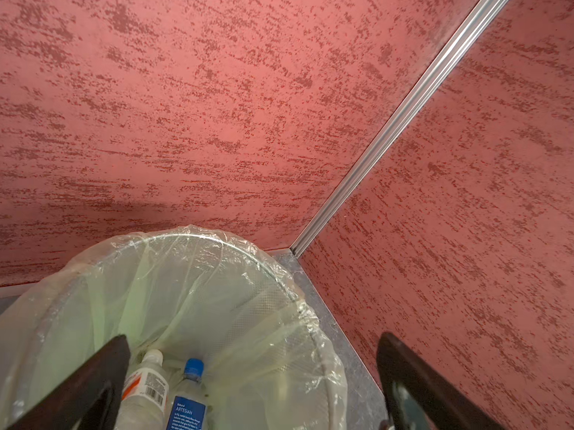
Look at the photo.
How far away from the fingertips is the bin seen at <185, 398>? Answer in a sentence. I'd put it at 36.4 cm.
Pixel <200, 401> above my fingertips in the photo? No.
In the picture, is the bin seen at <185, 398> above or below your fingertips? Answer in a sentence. The bin seen at <185, 398> appears below the fingertips in the picture.
